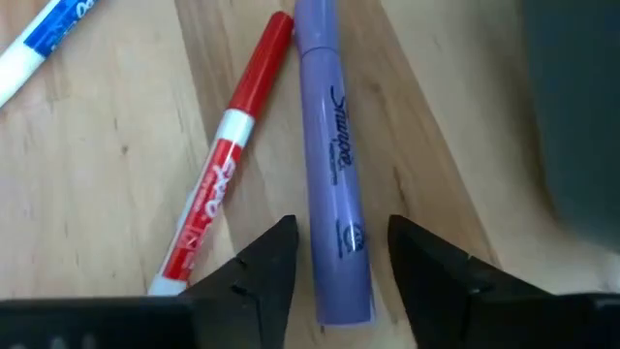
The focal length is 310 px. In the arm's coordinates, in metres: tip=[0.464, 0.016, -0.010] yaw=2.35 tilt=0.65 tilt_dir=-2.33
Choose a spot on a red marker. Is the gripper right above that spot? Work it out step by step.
Red marker: at (218, 184)
Going straight down, the gripper lands at: (346, 227)
Gap right in the picture ~ -0.042 m
Gap up in the picture ~ 0.012 m
Picture right, in the arm's axes = (cos(yaw), sin(yaw)) = (cos(2.35), sin(2.35)) = (-0.703, 0.711)
Picture up, in the arm's axes = (-sin(yaw), cos(yaw)) = (-0.711, -0.703)
Move = gap right * picture right + gap up * picture up = -0.042 * (-0.703, 0.711) + 0.012 * (-0.711, -0.703) = (0.021, -0.038) m
Target = tip + move = (0.464, 0.016) + (0.021, -0.038) = (0.485, -0.022) m
Length of the move = sqrt(0.021**2 + (-0.038)**2) = 0.043 m
Lined up (within 0.02 m)? 0.043 >= 0.02, so no
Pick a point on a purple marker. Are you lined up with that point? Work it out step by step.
Purple marker: at (334, 165)
Going straight down, the gripper lands at: (346, 227)
Gap right in the picture ~ -0.005 m
Gap up in the picture ~ 0.015 m
Picture right, in the arm's axes = (cos(yaw), sin(yaw)) = (cos(2.35), sin(2.35)) = (-0.703, 0.711)
Picture up, in the arm's axes = (-sin(yaw), cos(yaw)) = (-0.711, -0.703)
Move = gap right * picture right + gap up * picture up = -0.005 * (-0.703, 0.711) + 0.015 * (-0.711, -0.703) = (-0.007, -0.014) m
Target = tip + move = (0.464, 0.016) + (-0.007, -0.014) = (0.457, 0.002) m
Length of the move = sqrt((-0.007)**2 + (-0.014)**2) = 0.016 m
Lined up (within 0.02 m)? 0.016 < 0.02, so yes
